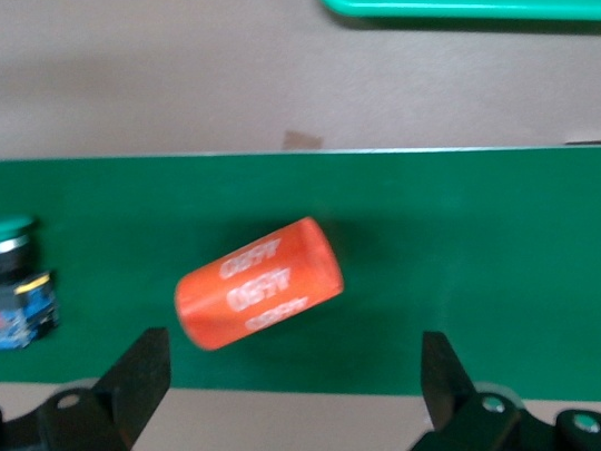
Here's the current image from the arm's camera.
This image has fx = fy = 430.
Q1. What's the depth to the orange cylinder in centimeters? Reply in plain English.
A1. The camera is separated from the orange cylinder by 19.5 cm.

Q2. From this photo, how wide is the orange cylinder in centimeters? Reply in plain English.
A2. The real-world width of the orange cylinder is close to 3.9 cm.

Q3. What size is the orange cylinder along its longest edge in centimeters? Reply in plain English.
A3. The longest side of the orange cylinder is approximately 7.7 cm.

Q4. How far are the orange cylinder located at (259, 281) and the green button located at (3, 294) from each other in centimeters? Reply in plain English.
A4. Measured in 3D, the distance from the orange cylinder to the green button is 17.3 cm.

